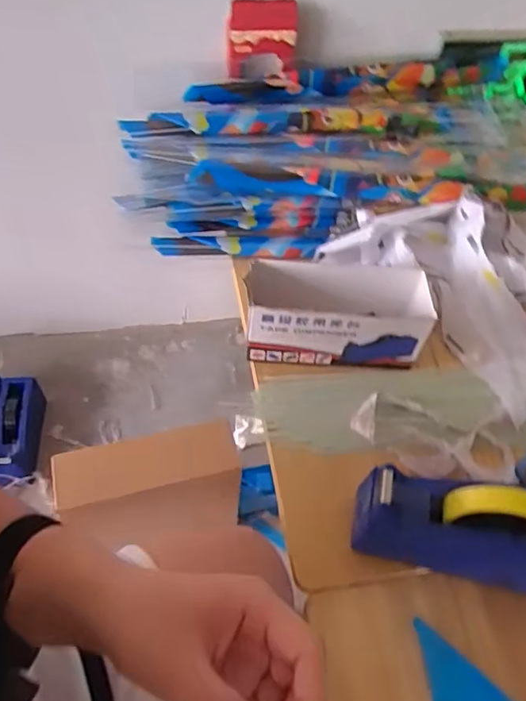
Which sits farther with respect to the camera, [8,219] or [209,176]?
[8,219]

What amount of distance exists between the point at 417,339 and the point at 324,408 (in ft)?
0.439

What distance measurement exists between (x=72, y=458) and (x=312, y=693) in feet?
1.913

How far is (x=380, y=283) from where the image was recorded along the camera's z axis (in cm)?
67.7

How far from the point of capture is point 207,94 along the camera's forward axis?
2.805ft

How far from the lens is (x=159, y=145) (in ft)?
2.605

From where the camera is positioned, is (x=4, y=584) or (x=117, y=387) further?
(x=117, y=387)

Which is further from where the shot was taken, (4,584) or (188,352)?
(188,352)

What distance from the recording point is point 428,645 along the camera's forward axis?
53.1 centimetres

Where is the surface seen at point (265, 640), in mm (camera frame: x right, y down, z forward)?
(1, 149, 291)

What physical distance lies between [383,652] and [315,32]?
2.652 feet

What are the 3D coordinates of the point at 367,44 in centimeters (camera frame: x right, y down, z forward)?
(16.3, -47.4, 87.4)

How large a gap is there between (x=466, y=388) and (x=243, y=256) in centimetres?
34.5

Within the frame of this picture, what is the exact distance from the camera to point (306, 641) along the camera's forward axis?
0.281 m

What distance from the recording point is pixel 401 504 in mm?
511

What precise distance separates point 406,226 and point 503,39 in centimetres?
39.5

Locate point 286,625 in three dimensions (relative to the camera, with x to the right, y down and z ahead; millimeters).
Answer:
(12, 140, 289)

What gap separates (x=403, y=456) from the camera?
0.635 meters

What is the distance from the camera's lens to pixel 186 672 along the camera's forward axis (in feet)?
0.902

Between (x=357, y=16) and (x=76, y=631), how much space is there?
0.846m

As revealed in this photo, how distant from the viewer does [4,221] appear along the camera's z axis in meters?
0.949

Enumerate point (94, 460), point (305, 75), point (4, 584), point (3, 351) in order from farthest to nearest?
point (3, 351) > point (305, 75) > point (94, 460) > point (4, 584)

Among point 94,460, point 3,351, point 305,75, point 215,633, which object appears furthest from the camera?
point 3,351
